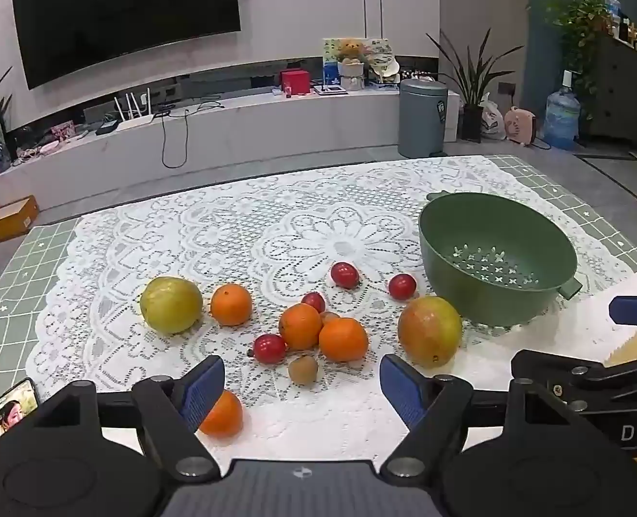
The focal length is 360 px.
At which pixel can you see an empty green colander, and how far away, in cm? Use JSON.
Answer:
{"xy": [498, 257], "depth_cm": 46.3}

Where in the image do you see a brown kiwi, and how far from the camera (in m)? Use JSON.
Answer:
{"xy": [303, 370], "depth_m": 0.317}

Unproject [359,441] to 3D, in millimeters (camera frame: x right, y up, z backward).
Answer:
(36, -154, -277)

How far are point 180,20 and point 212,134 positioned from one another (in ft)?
2.132

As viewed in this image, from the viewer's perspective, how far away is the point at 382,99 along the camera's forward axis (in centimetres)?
178.3

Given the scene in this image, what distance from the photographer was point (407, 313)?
33.2cm

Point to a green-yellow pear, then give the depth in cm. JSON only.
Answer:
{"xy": [171, 305], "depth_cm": 34.9}

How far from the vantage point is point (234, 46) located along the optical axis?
5.427 feet

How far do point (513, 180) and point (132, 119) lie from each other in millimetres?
1788

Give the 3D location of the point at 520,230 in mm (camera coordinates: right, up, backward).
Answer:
(274, 41, -435)

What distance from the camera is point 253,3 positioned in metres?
1.527

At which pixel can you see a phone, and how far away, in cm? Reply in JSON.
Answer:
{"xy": [15, 408], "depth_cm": 26.8}

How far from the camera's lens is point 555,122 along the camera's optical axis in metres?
2.021

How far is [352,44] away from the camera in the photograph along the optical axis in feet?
5.767

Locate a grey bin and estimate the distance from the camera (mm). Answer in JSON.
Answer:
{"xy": [423, 117], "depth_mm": 1654}

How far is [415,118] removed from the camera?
1.683 metres

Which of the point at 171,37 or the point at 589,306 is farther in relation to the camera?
the point at 171,37

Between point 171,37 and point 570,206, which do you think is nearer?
point 570,206

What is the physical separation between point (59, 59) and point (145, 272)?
175.5cm

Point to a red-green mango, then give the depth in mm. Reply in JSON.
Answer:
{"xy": [429, 331], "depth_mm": 312}

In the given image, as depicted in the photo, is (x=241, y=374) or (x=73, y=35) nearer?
(x=241, y=374)

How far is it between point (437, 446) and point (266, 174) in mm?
1714

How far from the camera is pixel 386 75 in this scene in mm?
1845
